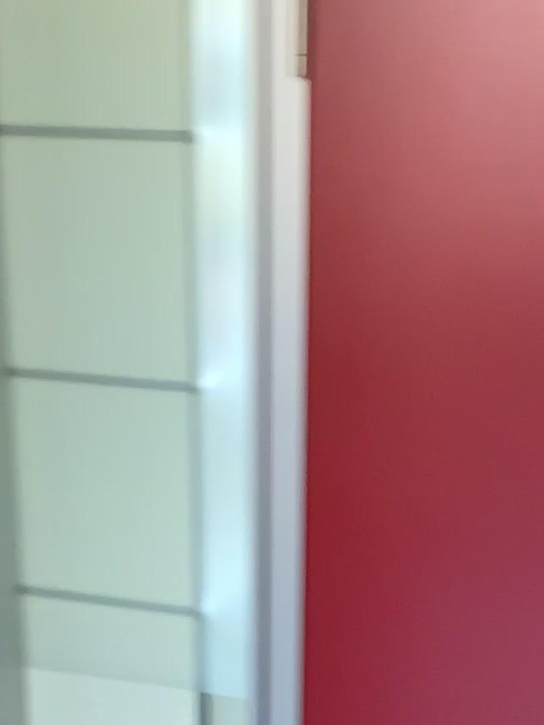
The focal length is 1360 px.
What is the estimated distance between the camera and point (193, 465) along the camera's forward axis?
2.02 m

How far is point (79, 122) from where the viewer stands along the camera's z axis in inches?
77.7

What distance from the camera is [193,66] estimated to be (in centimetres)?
190

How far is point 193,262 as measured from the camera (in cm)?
195

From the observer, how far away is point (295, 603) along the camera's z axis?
187cm

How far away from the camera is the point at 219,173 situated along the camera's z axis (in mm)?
1880

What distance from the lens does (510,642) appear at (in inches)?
69.4

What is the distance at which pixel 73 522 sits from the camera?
208cm

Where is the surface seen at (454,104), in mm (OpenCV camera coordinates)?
(221, -312, 1674)

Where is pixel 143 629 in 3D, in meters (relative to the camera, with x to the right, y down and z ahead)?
(-0.20, 0.42, 2.09)

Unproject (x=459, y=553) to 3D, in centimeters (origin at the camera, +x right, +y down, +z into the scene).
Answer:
(25, 25, 177)

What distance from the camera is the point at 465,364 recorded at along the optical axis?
5.66 feet
